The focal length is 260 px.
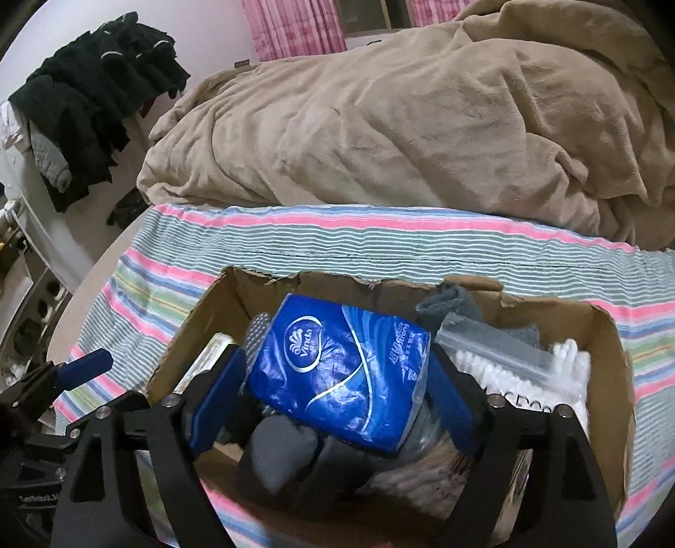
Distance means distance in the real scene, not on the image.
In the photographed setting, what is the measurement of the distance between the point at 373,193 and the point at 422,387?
0.222 m

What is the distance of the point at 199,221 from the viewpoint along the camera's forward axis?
0.314 metres

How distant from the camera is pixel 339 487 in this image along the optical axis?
0.083 metres

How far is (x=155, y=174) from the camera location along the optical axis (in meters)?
0.508

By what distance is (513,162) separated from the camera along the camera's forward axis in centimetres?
18.4

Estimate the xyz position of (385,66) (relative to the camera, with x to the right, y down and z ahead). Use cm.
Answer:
(6.5, -27.4, 26.7)

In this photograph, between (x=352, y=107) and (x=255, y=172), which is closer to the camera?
(x=352, y=107)

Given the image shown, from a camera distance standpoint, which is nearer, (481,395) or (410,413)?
(481,395)

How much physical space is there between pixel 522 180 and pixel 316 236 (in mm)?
207

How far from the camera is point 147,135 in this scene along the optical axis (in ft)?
3.577

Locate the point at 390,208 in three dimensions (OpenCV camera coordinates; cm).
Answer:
(5.3, -6.6, 25.8)

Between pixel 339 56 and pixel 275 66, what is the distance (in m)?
0.199

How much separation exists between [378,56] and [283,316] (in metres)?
0.445

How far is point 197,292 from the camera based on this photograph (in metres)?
0.263

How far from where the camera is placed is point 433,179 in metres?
0.237

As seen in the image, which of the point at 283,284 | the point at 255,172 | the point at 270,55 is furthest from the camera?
the point at 270,55

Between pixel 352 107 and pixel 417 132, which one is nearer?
pixel 417 132

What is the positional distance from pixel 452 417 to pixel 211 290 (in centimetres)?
16.1

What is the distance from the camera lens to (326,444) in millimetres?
94

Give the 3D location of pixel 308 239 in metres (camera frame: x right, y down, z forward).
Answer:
(-0.029, -0.034, 0.259)

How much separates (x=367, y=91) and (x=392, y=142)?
0.080m

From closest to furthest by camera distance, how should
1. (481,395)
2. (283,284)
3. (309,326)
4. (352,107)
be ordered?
(481,395), (309,326), (283,284), (352,107)

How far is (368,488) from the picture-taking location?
0.087 m
